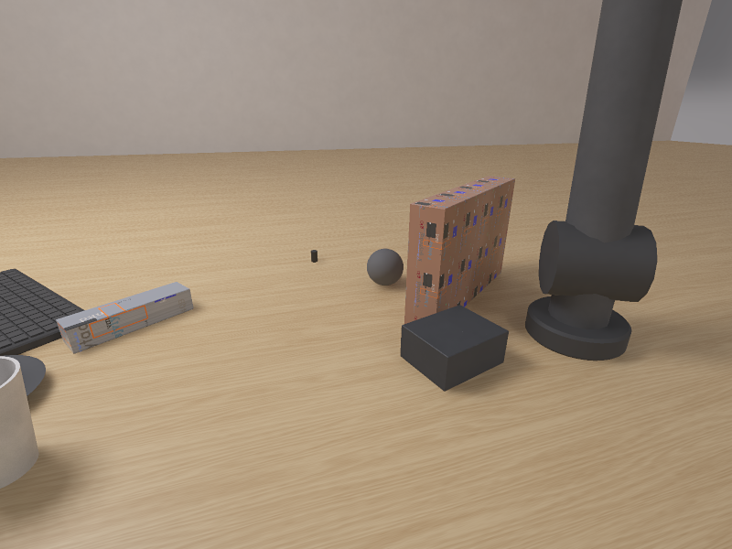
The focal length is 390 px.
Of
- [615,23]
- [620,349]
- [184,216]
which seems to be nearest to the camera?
[615,23]

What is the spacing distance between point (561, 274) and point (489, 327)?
11.6cm

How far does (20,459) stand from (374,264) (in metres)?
0.533

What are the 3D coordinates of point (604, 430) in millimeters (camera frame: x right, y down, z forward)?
(259, 169, 422)

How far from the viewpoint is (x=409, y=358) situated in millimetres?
527

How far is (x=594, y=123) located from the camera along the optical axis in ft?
1.605

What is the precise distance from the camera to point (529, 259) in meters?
0.900

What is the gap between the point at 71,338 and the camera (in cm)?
54.1

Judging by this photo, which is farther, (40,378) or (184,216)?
(184,216)

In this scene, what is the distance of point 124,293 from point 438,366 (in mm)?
601

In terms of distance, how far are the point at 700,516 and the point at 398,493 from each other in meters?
0.258

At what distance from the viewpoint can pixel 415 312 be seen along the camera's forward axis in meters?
0.604

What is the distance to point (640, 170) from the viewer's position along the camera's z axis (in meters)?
0.484

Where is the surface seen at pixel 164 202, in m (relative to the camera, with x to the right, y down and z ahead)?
(-0.735, -0.262, 1.418)

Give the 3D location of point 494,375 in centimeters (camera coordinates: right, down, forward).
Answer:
(16.8, 13.2, 50.8)

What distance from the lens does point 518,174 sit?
2062mm

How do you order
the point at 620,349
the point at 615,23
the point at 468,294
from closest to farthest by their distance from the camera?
the point at 615,23, the point at 620,349, the point at 468,294

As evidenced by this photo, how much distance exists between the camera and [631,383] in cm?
49.4

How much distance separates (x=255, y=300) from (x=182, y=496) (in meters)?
0.387

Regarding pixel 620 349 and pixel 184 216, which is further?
pixel 184 216

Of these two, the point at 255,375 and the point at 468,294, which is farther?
the point at 468,294

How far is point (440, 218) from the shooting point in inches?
20.79

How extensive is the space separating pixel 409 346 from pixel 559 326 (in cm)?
22.2
